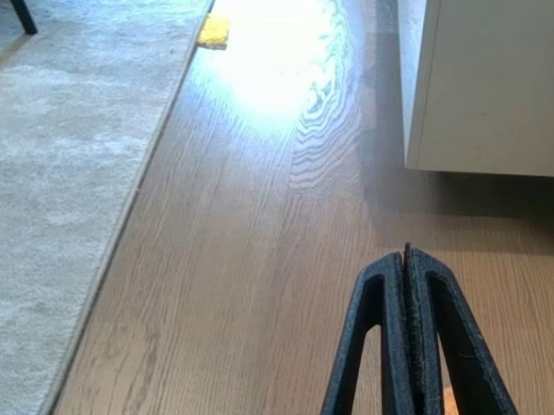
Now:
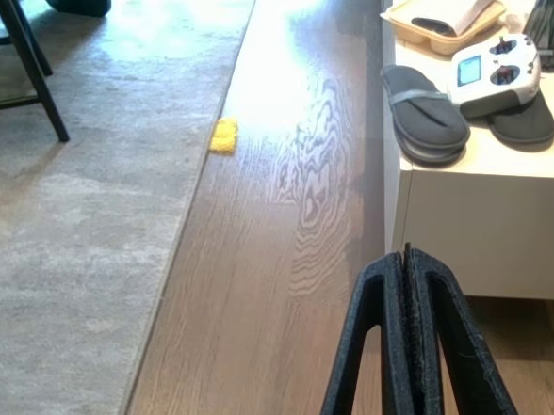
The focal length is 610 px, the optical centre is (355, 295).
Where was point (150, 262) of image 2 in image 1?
[125, 152]
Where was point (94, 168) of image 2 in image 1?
[65, 60]
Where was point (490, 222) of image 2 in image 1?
[537, 67]
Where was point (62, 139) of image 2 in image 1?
[29, 32]
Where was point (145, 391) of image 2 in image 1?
[114, 289]
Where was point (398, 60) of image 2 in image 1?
out of view
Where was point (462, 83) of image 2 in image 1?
out of view
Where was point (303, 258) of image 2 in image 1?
[306, 150]
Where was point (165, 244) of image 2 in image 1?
[144, 134]
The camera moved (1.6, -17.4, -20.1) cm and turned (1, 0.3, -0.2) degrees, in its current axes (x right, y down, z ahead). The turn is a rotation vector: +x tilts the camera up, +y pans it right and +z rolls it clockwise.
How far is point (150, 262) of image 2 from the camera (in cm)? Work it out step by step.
Same point in image 1: (125, 152)
Lens distortion: small
Without the rotation = (125, 152) rotated by (-1, -0.3, 0.2) degrees = (123, 162)
Disparity in y = 162 - 262 = -100 px
Pixels from centre = 162 - 295 = -133 px
Depth = (focal length * move down - pixels from centre * move ahead) / disparity = (610 * (-17.4) - (-133) * (-20.1)) / (-100) = (-10614 - 2673.3) / (-100) = -13287.3 / (-100) = 132.9 cm
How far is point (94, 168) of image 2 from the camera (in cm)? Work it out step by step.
Same point in image 1: (65, 60)
Lens distortion: small
Without the rotation = (65, 60) rotated by (-1, -0.3, 0.2) degrees = (64, 71)
Disparity in y = 71 - 168 = -97 px
Pixels from centre = 71 - 295 = -224 px
Depth = (focal length * move down - pixels from centre * move ahead) / disparity = (610 * (-17.4) - (-224) * (-20.1)) / (-97) = (-10614 - 4502.4) / (-97) = -15116.4 / (-97) = 155.8 cm
